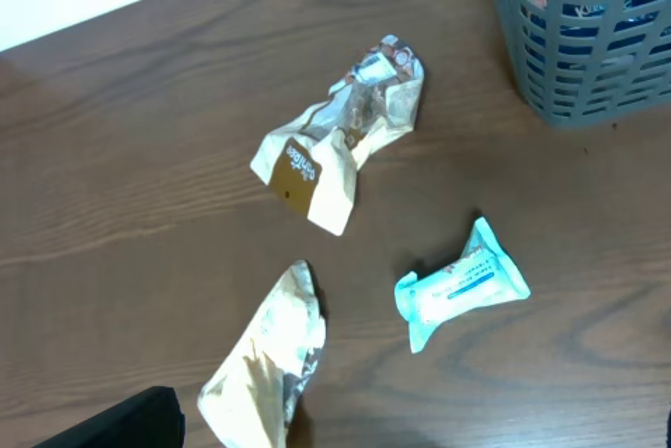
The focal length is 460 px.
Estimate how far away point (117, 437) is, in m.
0.07
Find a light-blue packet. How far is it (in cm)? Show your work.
Position in the image: (482, 281)
Edges: (399, 310), (507, 256)
Size in pixels = √((507 - 399)² + (310 - 256)²) = 121 px
Actual size ≈ 11.4 cm
Depth = focal length × actual size / size in pixels = 460 × 11.4 / 121 = 43.3 cm
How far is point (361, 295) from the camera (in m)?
0.48
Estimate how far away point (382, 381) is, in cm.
45.8
